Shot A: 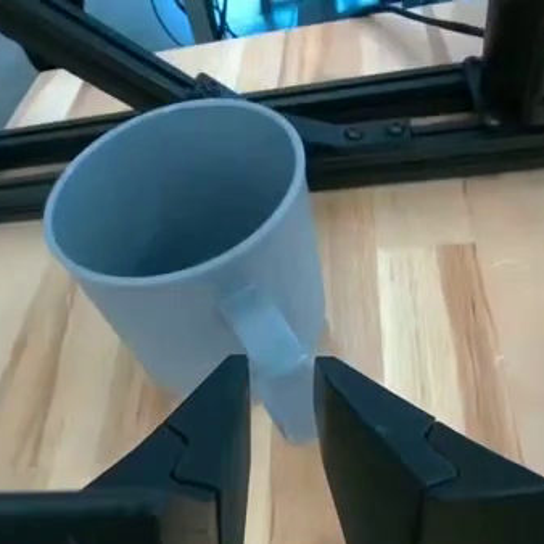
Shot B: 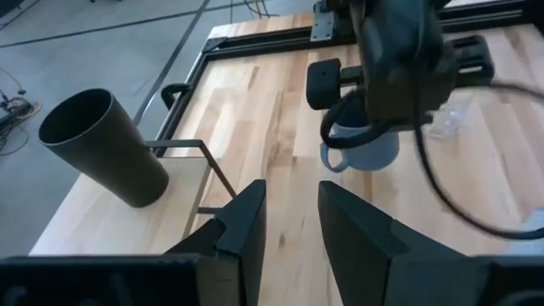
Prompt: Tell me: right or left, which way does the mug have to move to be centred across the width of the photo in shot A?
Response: right

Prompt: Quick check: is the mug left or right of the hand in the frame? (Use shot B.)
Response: right

